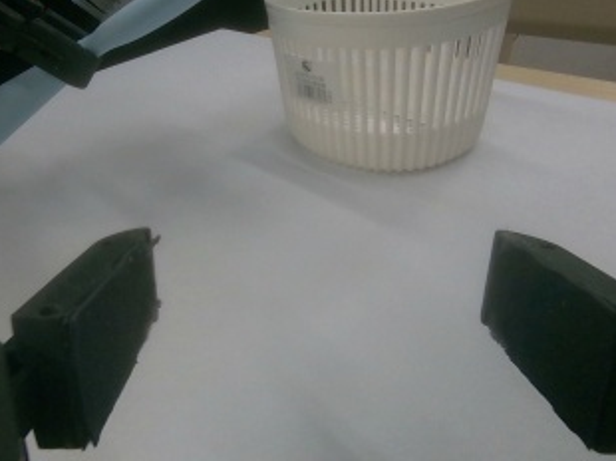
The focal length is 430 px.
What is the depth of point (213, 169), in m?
0.32
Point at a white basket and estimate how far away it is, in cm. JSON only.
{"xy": [392, 78], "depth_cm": 24.8}
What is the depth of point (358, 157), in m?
0.29
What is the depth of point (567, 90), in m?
0.39
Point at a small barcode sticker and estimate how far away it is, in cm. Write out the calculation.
Position in the image: (310, 78)
Opposite edges: (307, 97), (314, 62)
Apparent size = sqrt((314 - 307)^2 + (97 - 62)^2) = 36 px
Actual size: about 2.4 cm
Depth = focal length * actual size / apparent size = 430 * 2.4 / 36 = 28.7 cm
